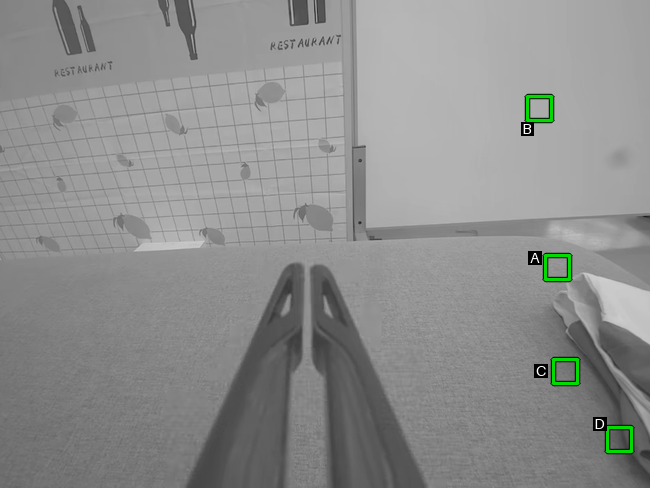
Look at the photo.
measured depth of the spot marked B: 100 cm
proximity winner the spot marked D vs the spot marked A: the spot marked D
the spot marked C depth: 28 cm
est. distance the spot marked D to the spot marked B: 102 cm
